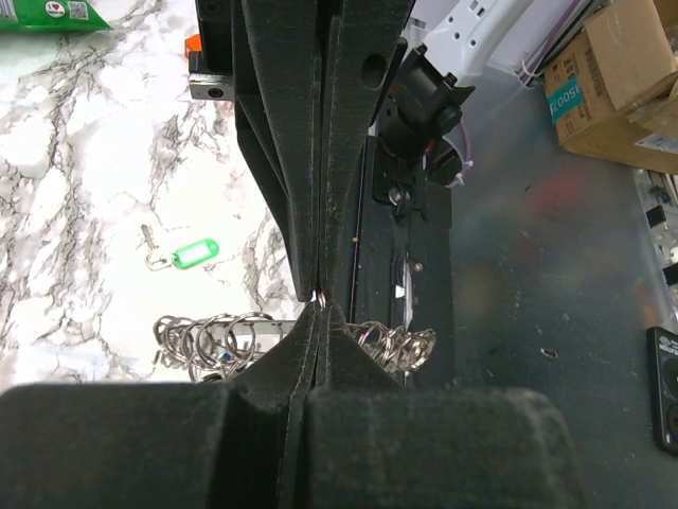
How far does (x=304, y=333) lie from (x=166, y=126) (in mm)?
458

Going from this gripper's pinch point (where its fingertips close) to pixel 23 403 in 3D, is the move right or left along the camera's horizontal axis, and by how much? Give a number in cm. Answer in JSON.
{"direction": "left", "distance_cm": 1.9}

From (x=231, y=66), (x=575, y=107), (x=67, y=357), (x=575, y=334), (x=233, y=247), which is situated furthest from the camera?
(x=575, y=107)

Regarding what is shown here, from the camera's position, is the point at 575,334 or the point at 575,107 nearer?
the point at 575,334

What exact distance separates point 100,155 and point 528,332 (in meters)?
0.540

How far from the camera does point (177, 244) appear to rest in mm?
429

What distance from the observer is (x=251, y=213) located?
18.55 inches

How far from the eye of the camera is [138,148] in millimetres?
462

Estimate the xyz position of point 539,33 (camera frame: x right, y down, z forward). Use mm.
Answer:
(341, -389, 707)

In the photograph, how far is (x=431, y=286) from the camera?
19.73 inches

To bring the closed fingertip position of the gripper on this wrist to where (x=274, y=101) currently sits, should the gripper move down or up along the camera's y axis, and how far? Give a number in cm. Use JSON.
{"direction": "up", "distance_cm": 6.4}

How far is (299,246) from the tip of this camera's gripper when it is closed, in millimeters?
26

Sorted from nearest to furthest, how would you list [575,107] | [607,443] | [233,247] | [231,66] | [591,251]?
[231,66]
[233,247]
[607,443]
[591,251]
[575,107]

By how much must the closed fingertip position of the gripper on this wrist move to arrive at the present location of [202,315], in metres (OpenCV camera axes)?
(-0.130, 0.036, 0.257)

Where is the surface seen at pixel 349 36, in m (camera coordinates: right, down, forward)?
(0.002, -0.061, 0.112)

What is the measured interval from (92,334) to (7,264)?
0.101 meters

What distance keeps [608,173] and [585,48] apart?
0.692ft

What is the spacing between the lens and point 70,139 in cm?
44.1

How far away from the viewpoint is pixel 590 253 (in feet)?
2.018

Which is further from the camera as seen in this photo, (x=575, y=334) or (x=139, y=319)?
(x=575, y=334)

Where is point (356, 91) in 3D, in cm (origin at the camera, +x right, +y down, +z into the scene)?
(0.4, -4.9, 12.1)

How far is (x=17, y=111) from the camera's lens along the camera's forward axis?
43.6 cm

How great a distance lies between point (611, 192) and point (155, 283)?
0.717 metres

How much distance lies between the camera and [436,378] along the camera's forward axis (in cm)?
45.3

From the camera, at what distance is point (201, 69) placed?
0.163 m

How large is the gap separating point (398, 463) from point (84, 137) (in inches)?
20.72

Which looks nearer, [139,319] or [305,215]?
[305,215]
